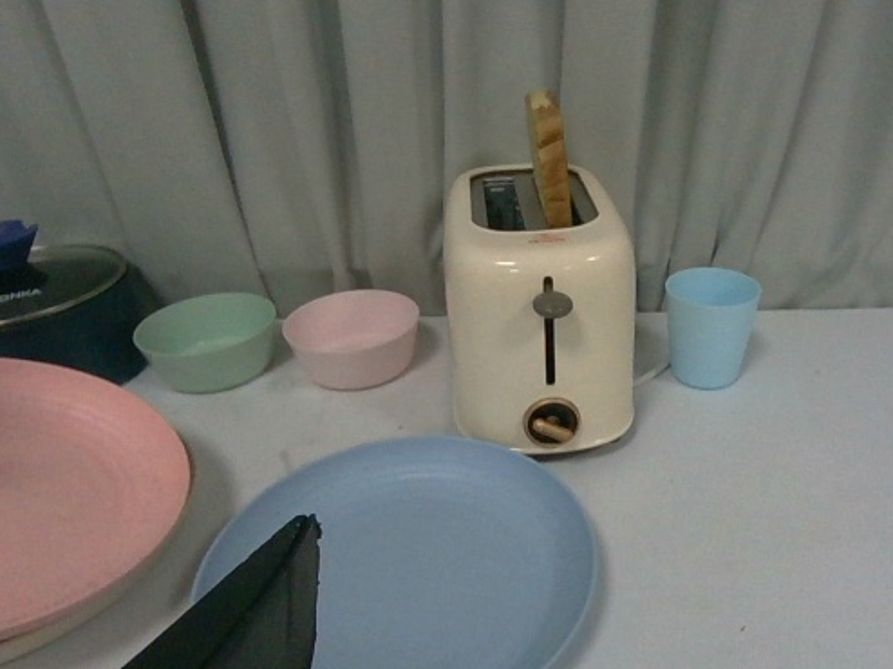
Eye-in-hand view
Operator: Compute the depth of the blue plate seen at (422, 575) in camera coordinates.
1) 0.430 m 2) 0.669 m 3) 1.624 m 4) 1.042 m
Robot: 1) 0.430 m
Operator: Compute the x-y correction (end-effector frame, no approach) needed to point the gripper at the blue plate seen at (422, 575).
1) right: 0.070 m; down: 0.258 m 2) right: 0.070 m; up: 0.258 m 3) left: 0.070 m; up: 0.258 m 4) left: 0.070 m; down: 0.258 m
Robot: 4) left: 0.070 m; down: 0.258 m
